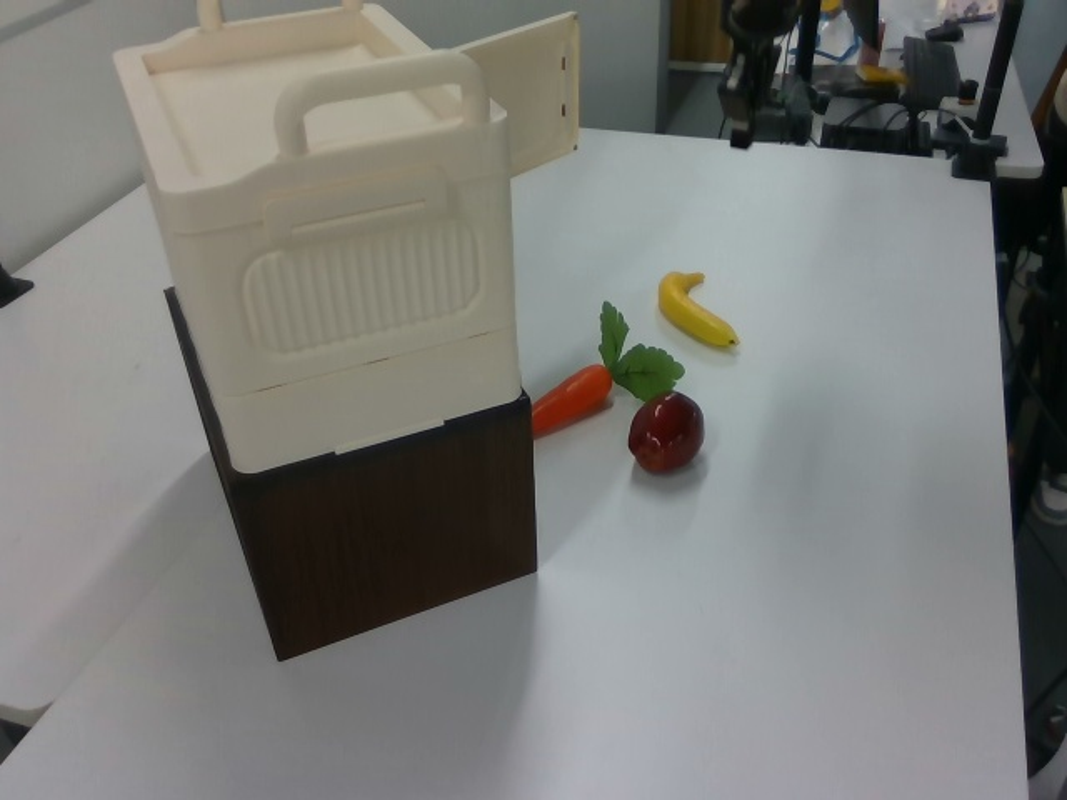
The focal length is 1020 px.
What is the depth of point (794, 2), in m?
0.990
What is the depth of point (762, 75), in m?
1.039
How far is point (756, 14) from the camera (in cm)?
98.2
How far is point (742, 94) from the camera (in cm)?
101.2
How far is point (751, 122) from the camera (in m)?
1.082
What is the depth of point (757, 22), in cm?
98.6
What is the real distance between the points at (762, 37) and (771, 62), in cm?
5.6
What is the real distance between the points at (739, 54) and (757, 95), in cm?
5.6
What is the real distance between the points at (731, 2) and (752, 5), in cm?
2.3
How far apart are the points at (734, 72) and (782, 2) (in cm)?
7.8
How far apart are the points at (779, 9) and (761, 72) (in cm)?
6.8
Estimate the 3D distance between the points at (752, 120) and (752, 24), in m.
0.116
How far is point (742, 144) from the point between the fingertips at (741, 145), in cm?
1.7
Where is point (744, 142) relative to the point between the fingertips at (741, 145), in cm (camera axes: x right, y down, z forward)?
0.0, 0.1, -1.9
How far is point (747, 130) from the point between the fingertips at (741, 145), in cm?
2.4
